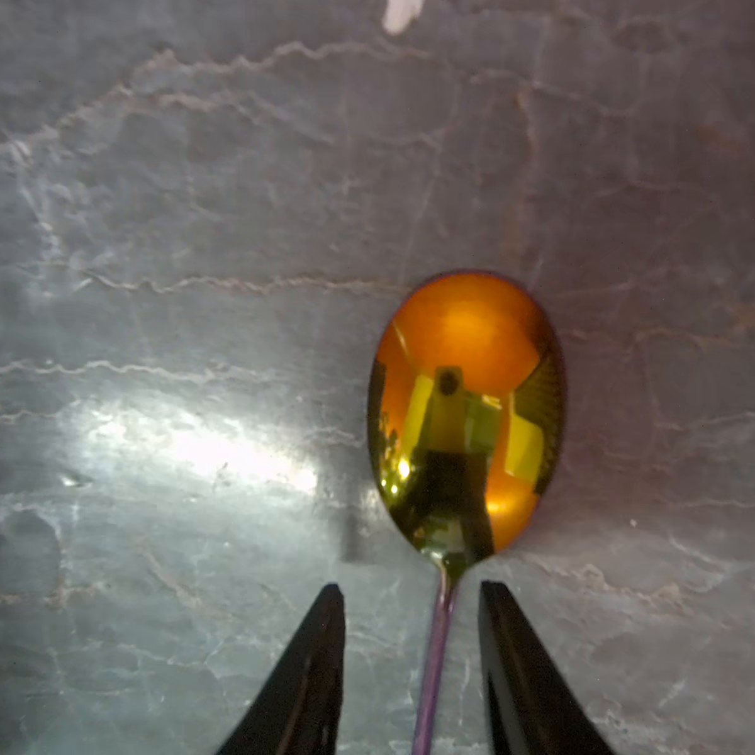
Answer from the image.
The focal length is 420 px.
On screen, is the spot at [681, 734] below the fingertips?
Yes
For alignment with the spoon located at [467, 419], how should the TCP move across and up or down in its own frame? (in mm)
Right by 10 mm and up by 44 mm
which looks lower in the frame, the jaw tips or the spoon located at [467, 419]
The jaw tips
